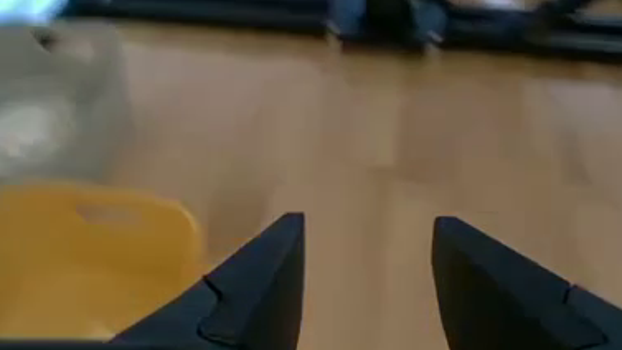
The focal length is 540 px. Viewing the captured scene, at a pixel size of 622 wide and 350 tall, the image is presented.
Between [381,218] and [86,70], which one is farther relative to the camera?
[86,70]

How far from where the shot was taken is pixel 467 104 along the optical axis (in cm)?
50.7

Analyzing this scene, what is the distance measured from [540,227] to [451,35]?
250mm

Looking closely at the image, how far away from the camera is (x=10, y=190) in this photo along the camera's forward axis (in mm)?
325

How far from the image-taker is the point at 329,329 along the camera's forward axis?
0.35 m

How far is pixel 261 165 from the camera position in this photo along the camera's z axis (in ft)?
1.48

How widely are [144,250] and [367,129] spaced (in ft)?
0.74

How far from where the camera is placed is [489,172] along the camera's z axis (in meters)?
0.44

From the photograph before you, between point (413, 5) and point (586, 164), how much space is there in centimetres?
23.8

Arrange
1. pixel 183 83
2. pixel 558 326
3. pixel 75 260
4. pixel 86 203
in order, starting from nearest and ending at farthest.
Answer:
pixel 558 326, pixel 86 203, pixel 75 260, pixel 183 83

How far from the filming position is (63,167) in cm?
39.4

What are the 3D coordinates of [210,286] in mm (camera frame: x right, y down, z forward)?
(-14, 15, 74)

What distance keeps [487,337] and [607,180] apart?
418 millimetres

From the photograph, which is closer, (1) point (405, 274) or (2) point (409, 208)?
(1) point (405, 274)

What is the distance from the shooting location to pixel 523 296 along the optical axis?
7.2 cm

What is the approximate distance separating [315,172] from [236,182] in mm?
66

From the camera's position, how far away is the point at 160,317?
0.213ft

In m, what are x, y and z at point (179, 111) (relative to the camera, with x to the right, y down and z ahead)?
(-0.124, -0.060, 0.500)

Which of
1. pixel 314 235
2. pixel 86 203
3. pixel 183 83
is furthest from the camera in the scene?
pixel 183 83

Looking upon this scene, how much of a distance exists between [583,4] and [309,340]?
0.42m

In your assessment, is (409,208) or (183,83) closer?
(409,208)

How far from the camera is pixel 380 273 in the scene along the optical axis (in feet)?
1.23

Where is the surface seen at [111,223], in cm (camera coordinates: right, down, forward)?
(-12.4, 3.0, 33.5)
